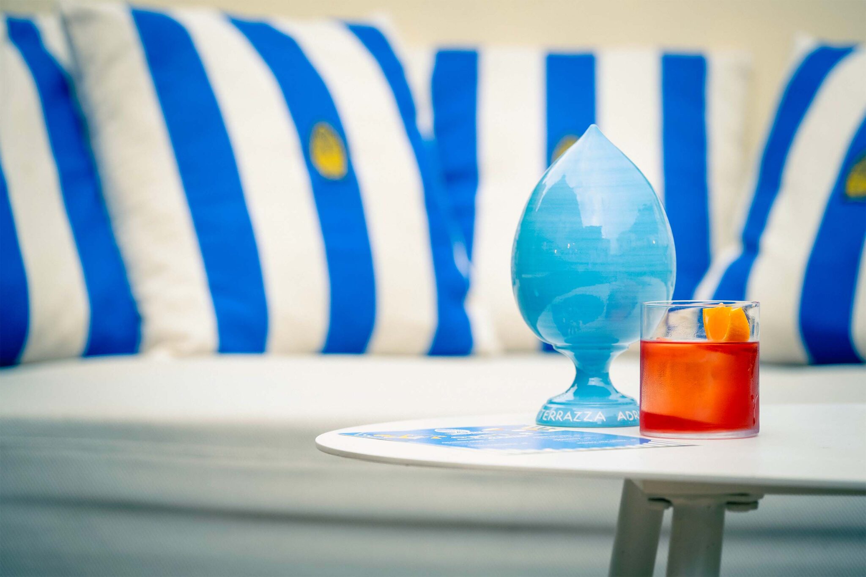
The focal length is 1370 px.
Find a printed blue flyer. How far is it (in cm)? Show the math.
Pixel: (517, 438)
Edges: (343, 433), (683, 445)
Apparent span = √((683 − 343)² + (445 − 433)²) = 340 px
Physical span ≈ 23.2 cm
Depth = focal length × physical span ÷ apparent span = 1370 × 23.2 ÷ 340 = 93.5 cm
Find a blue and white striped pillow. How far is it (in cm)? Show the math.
Pixel: (553, 113)
Edges: (439, 154), (741, 133)
Apparent span = √((741 − 439)² + (154 − 133)²) = 303 px
Physical span ≈ 45.3 cm
Depth = focal length × physical span ÷ apparent span = 1370 × 45.3 ÷ 303 = 204.8 cm
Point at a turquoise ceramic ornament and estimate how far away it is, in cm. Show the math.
Pixel: (591, 272)
Edges: (586, 425), (594, 124)
Apparent span = √((594 − 586)² + (425 − 124)²) = 301 px
Physical span ≈ 22.0 cm
Depth = focal length × physical span ÷ apparent span = 1370 × 22.0 ÷ 301 = 100.1 cm
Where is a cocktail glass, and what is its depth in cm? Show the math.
Pixel: (699, 369)
Edges: (697, 437), (700, 302)
Apparent span = √((700 − 697)² + (437 − 302)²) = 135 px
Physical span ≈ 9.1 cm
Depth = focal length × physical span ÷ apparent span = 1370 × 9.1 ÷ 135 = 92.3 cm
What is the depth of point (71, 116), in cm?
184.6
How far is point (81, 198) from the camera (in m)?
1.791
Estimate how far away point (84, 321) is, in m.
1.703
